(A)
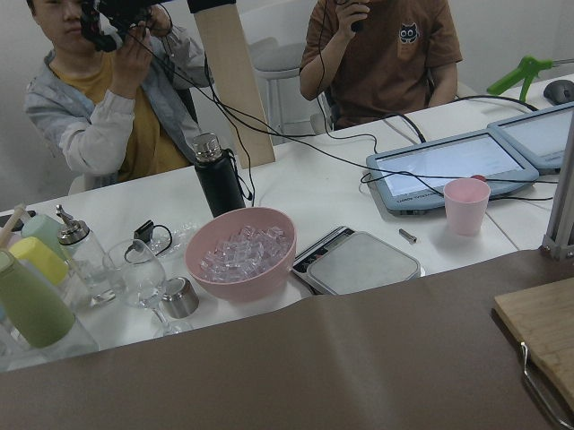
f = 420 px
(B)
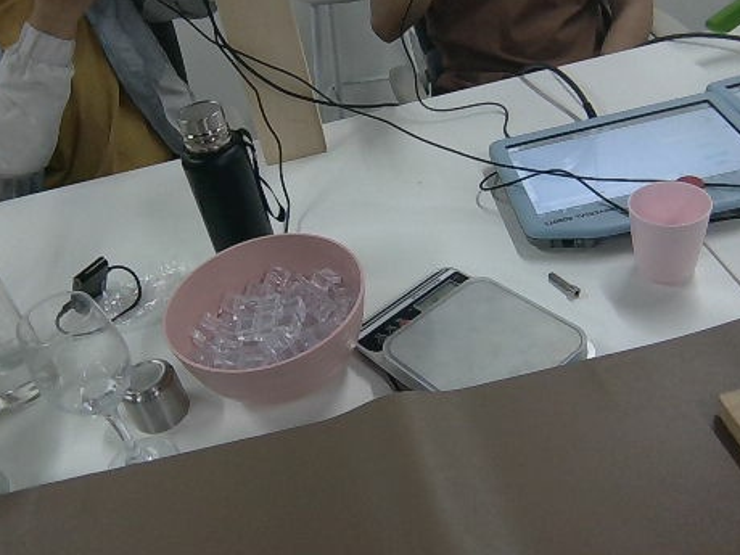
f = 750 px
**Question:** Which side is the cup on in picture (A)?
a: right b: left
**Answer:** a

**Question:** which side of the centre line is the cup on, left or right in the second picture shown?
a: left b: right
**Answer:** b

